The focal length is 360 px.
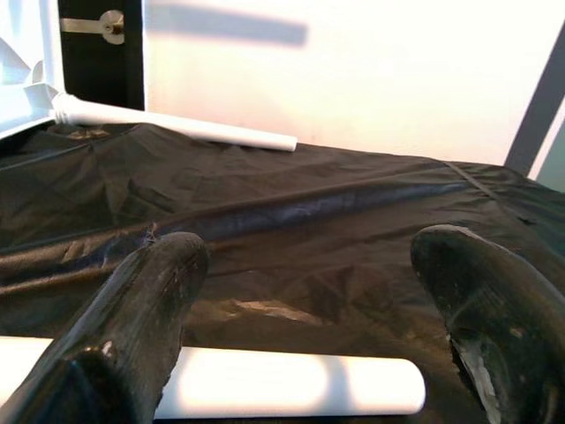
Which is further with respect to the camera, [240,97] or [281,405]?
[240,97]

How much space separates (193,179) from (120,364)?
0.371m

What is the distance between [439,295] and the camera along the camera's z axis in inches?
3.48

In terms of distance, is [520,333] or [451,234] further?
[451,234]

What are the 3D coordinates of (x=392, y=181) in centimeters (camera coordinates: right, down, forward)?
(15.2, -3.5, 49.7)

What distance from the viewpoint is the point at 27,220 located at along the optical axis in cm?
26.8

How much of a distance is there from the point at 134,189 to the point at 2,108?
0.734 feet

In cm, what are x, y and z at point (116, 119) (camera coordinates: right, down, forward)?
(-25.9, -13.5, 55.1)

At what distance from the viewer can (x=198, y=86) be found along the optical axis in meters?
0.698

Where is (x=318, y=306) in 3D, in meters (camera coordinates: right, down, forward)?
(0.022, 0.063, 0.226)

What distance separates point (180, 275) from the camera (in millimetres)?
78

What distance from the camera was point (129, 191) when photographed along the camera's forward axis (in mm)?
349

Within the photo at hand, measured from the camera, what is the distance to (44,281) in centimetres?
21.4

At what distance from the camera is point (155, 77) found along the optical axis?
0.689 m

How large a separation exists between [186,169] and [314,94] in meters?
0.367

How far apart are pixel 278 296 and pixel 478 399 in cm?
16.3

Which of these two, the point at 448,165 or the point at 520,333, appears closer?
the point at 520,333

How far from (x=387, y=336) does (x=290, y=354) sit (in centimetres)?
6.9

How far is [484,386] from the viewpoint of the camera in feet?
0.234

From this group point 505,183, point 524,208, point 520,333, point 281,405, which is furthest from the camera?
point 505,183

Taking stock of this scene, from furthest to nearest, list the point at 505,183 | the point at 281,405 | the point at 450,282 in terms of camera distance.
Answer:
1. the point at 505,183
2. the point at 281,405
3. the point at 450,282

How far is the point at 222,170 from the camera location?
0.472 meters

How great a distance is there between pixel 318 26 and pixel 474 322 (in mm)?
702
